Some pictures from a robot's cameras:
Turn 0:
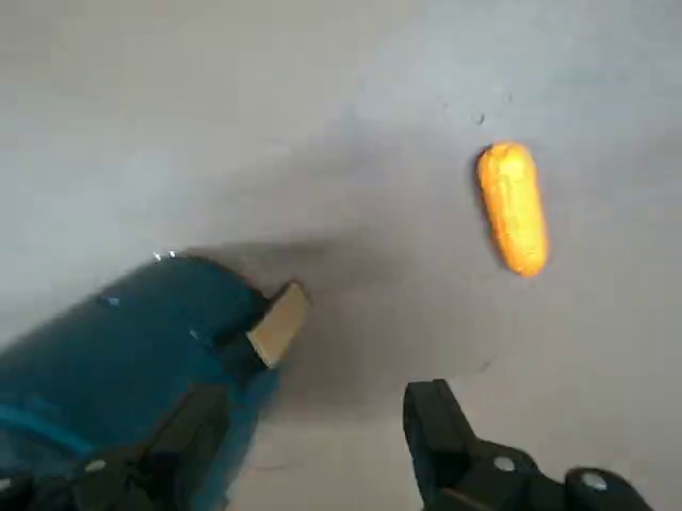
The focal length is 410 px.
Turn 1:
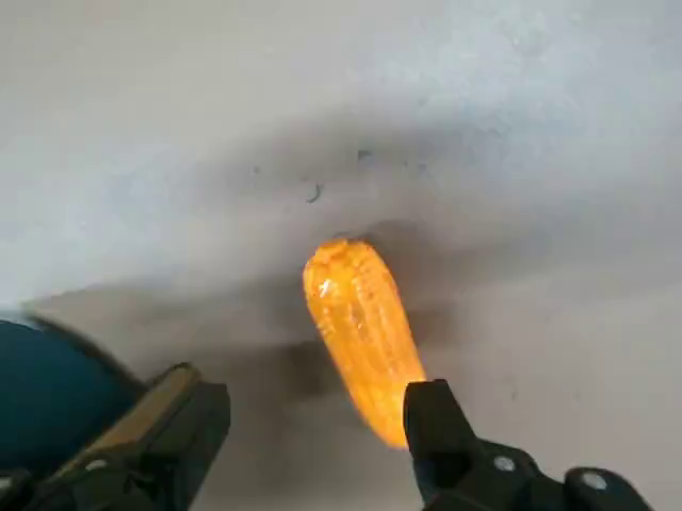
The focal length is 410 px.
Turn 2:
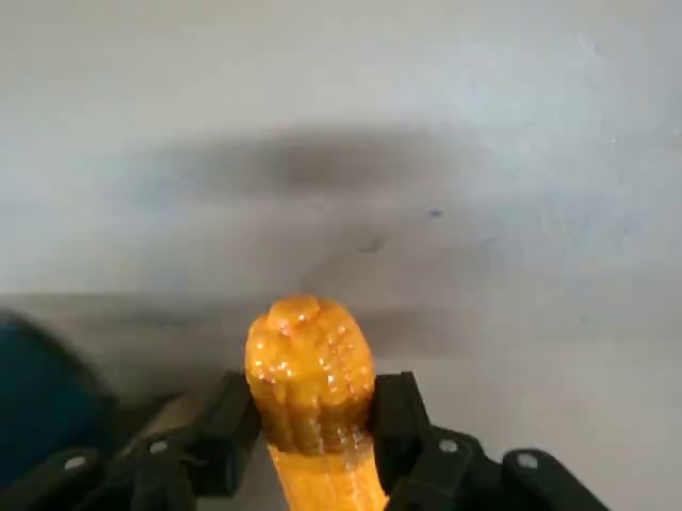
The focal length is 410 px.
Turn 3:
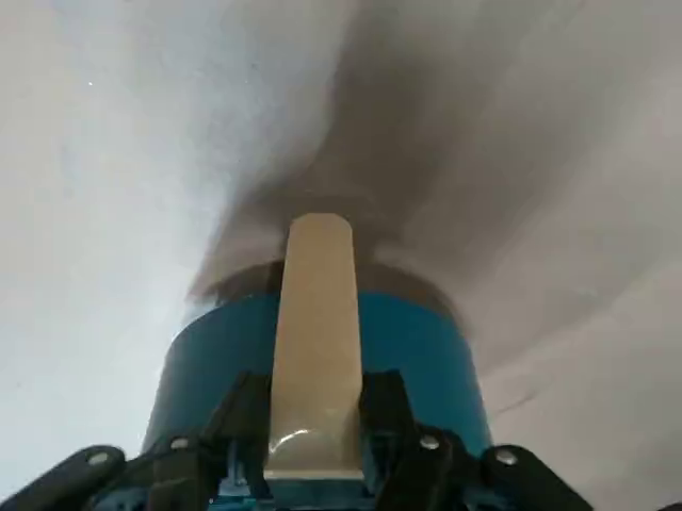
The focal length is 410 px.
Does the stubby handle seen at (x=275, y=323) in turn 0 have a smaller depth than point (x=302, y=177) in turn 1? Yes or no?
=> no
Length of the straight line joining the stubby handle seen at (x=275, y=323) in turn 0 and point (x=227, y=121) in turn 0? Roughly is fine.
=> 8 inches
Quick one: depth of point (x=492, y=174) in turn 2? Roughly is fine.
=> 8 inches
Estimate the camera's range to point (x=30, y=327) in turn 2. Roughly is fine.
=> 10 inches
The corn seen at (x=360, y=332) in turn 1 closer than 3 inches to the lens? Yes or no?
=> no
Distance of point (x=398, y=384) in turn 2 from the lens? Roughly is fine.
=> 5 inches
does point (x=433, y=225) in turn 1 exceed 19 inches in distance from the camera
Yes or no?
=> no
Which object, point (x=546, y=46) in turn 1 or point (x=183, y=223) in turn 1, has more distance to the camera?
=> point (x=183, y=223) in turn 1
